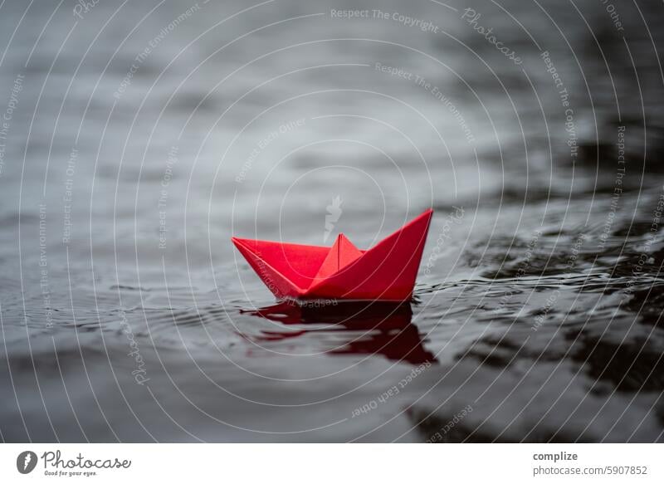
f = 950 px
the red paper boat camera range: 0.92 m
